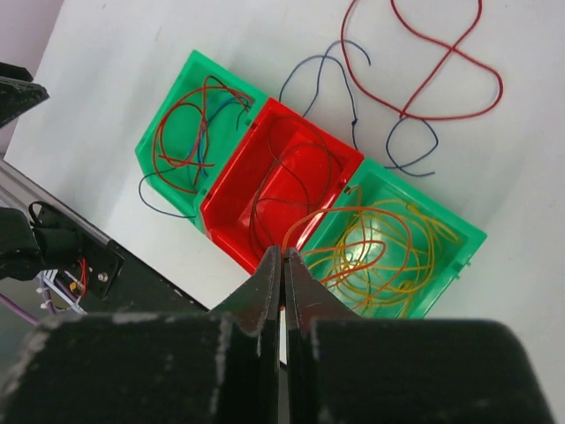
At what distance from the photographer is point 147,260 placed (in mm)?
499

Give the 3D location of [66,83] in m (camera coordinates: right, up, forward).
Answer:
(-0.382, 0.228, 0.594)

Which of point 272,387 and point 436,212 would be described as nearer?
point 272,387

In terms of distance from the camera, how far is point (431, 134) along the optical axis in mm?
372

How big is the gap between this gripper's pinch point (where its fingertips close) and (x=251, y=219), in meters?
0.286

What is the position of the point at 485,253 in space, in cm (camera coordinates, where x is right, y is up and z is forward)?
(20.0, -3.9, 34.4)

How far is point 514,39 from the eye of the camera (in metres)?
0.349

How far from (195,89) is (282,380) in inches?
15.33

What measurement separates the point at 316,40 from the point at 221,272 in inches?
12.56

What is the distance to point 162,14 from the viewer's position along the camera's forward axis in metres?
0.523

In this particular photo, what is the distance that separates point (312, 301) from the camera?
3.39 inches

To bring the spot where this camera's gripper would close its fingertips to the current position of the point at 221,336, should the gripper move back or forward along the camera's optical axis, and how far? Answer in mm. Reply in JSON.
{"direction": "back", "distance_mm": 116}

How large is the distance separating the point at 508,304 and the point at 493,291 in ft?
0.056

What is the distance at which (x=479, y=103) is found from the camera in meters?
0.356

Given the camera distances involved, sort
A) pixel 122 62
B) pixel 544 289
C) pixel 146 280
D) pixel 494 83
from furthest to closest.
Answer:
pixel 122 62, pixel 146 280, pixel 494 83, pixel 544 289

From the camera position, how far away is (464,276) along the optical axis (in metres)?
0.350

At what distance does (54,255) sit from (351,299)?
1.367 feet

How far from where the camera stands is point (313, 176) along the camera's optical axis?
411 mm

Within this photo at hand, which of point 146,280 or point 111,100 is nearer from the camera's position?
point 146,280

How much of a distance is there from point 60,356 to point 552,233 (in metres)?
0.402

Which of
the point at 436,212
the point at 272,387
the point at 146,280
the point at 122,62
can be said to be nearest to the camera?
the point at 272,387

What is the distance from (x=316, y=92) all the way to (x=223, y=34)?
0.173 metres

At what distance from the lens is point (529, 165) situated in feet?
1.103

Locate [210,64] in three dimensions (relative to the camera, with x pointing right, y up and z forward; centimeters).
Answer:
(-8.6, 17.0, 38.8)

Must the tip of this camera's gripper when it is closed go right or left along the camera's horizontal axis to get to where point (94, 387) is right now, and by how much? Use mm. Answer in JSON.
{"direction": "left", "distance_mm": 16}

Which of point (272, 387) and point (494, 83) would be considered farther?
point (494, 83)

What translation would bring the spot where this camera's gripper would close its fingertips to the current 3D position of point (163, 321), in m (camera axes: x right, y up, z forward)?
(-0.011, 0.006, -0.115)
